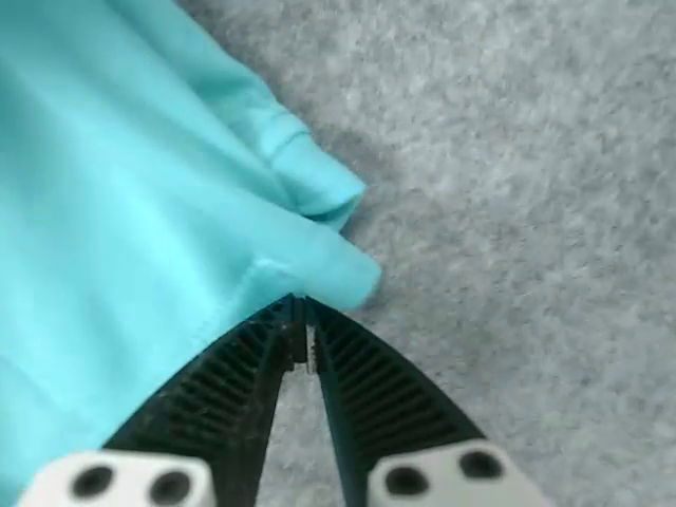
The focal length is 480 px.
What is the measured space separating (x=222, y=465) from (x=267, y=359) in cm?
2.9

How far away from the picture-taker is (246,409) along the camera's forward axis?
9.5 centimetres

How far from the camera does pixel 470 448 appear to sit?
0.079 metres

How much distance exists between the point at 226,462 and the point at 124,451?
0.017 meters

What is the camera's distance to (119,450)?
0.267 ft

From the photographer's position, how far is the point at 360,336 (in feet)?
0.371

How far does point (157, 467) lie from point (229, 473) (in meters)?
0.012

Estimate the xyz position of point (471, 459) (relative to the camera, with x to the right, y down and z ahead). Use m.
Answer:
(0.023, 0.035, 0.079)

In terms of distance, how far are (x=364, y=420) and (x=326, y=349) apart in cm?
2.3

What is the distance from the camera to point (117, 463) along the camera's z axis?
7.6 cm

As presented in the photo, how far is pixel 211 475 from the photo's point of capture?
7.7 cm

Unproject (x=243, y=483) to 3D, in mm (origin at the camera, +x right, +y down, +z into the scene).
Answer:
(-16, 43, 89)

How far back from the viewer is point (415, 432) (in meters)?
0.088

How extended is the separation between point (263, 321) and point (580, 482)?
142 mm

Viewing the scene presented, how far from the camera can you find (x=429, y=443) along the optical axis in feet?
0.282

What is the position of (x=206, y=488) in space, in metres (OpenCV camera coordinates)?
(-0.019, 0.036, 0.072)

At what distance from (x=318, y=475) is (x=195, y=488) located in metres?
0.104

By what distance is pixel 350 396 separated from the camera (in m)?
0.097
